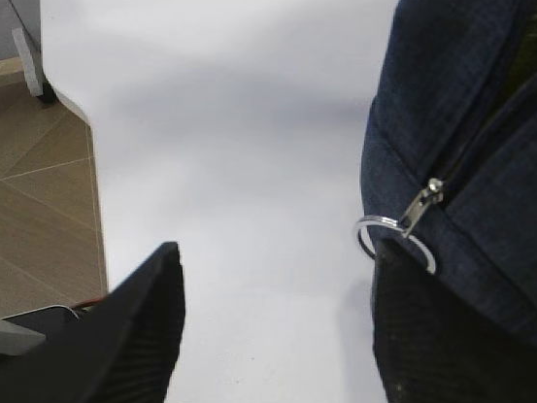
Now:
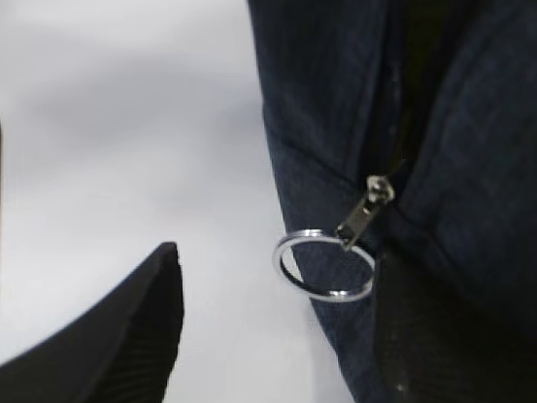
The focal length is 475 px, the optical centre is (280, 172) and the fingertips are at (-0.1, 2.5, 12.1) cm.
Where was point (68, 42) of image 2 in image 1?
[142, 50]
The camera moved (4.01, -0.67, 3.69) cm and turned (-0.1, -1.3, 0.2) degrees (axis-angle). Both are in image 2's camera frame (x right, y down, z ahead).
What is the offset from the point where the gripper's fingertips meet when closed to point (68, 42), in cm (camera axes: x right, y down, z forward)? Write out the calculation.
In image 1: (142, 50)
Lens distortion: small
With the camera's turn undone = (142, 50) rotated by (0.1, 1.3, -0.2) degrees = (153, 50)
Shift in x = 153 − 68 = 85 px
Pixels from centre = 153 − 280 = -127 px
Depth = (focal length × move right − pixels from centre × move ahead) / shift = (475 × 4.01 − (-127) × 3.69) / 85 = (1904.75 − (-468.63)) / 85 = 2373.38 / 85 = 27.9 cm
Right of the camera ≈ -12.3 cm
Down from the camera ≈ -7.6 cm
From the fingertips = (right, down, depth) − fingertips = (-12.3, -7.6, 27.9) − (-0.1, 2.5, 12.1) = (-12.2, -10.1, 15.8) cm
Would the fingertips close on that exact spot? no
